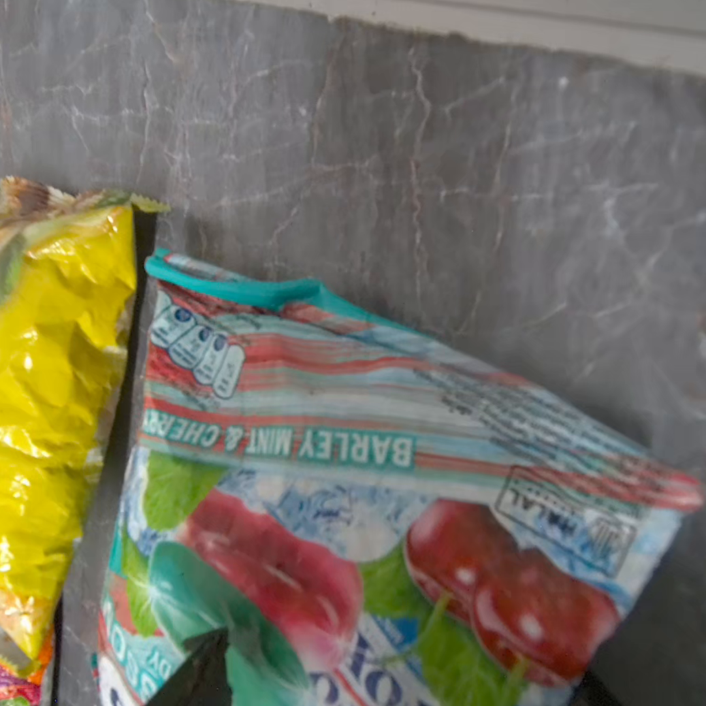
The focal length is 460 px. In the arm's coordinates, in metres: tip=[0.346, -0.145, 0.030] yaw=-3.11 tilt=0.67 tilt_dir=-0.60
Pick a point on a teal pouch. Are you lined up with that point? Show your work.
Teal pouch: at (359, 555)
Going straight down, the gripper lands at: (378, 659)
Gap right in the image: about 0.002 m
Gap up in the image: about 0.024 m
Image right, in the arm's axes = (cos(yaw), sin(yaw)) = (cos(-3.11), sin(-3.11)) = (-1.000, -0.032)
Image up, in the arm's axes = (-sin(yaw), cos(yaw)) = (0.032, -1.000)
Move = gap right * image right + gap up * image up = 0.002 * (-1.000, -0.032) + 0.024 * (0.032, -1.000) = (-0.001, -0.024) m
New position = tip + move = (0.346, -0.145) + (-0.001, -0.024) = (0.345, -0.169) m
Distance to move = sqrt((-0.001)^2 + (-0.024)^2) = 0.024 m
Lined up (within 0.02 m)? 0.024 >= 0.02, so no
